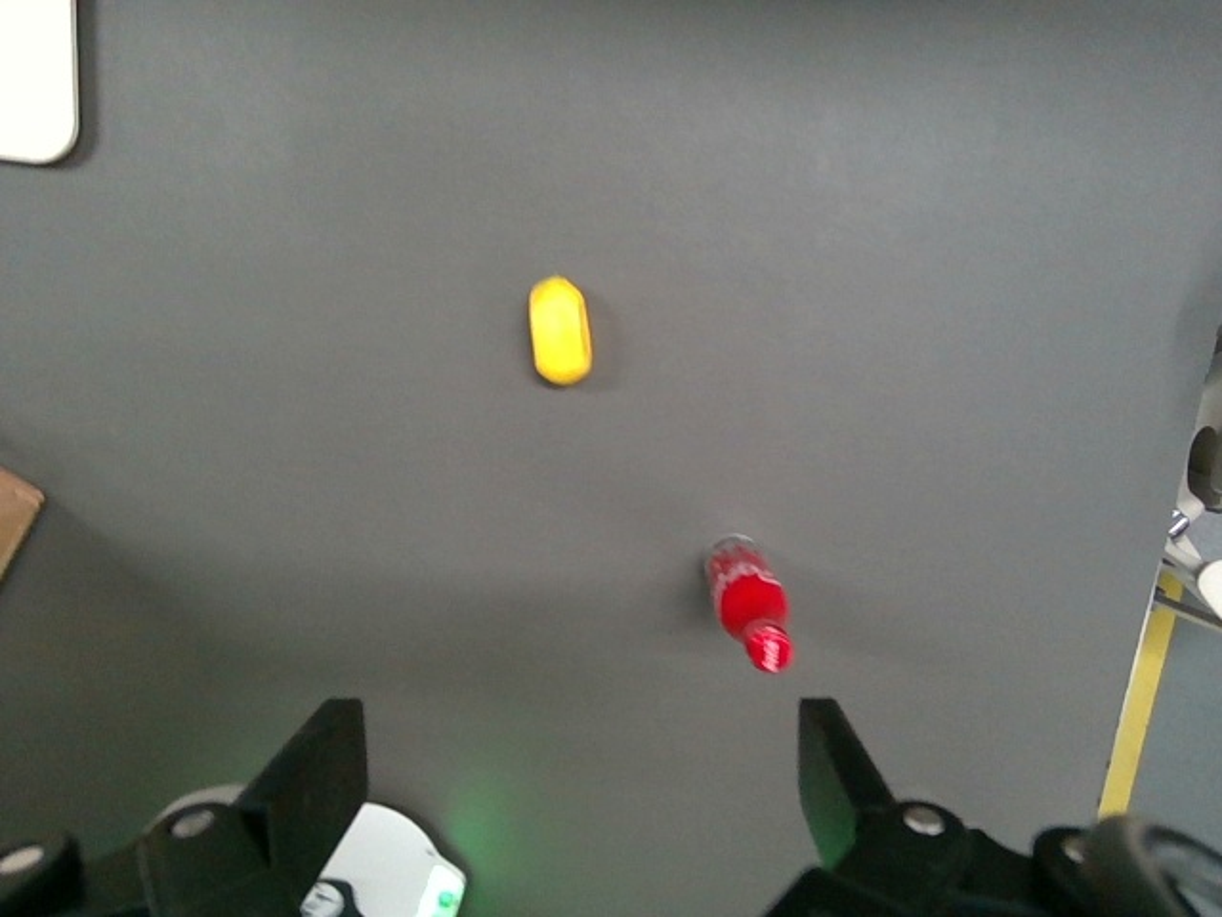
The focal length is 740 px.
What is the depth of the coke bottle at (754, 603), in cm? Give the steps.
Physical size ≈ 5.4 cm
Endpoints: (720, 625), (782, 587)
Size in pixels = √((782 − 720)² + (625 − 587)²) = 73 px
Distance from the camera = focal length × physical size ÷ size in pixels = 740 × 5.4 ÷ 73 = 54.7 cm
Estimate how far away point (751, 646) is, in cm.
46.7
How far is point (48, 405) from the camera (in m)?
0.622
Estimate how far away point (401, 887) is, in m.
0.640
